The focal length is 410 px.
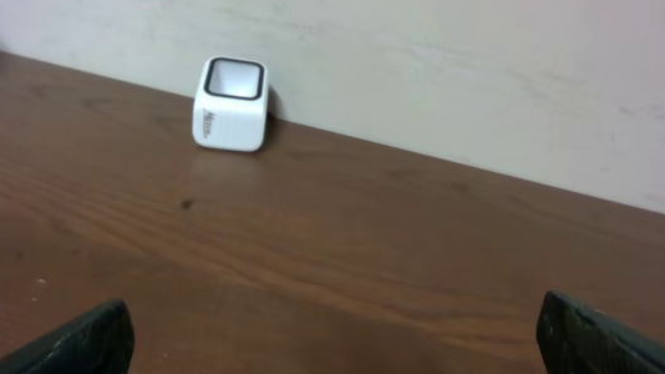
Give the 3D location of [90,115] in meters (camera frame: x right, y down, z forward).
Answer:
(-0.320, -0.095, 0.526)

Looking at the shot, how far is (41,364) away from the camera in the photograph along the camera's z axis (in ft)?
0.22

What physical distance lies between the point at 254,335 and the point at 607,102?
0.52 m

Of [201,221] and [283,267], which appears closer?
[283,267]

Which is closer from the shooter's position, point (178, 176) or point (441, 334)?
point (441, 334)

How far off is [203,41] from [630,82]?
1.889 ft

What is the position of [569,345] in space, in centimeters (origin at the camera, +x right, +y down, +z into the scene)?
(4.9, 3.3, 8.4)

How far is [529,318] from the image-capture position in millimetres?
348

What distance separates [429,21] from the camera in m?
0.52

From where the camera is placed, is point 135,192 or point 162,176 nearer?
point 135,192

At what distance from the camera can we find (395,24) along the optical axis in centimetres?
52.8

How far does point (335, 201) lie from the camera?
1.492ft

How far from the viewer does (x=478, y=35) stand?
51.3 cm

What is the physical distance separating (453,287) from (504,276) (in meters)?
0.06

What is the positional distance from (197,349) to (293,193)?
216 millimetres

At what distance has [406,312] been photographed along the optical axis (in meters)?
0.33

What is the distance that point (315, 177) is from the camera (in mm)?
491
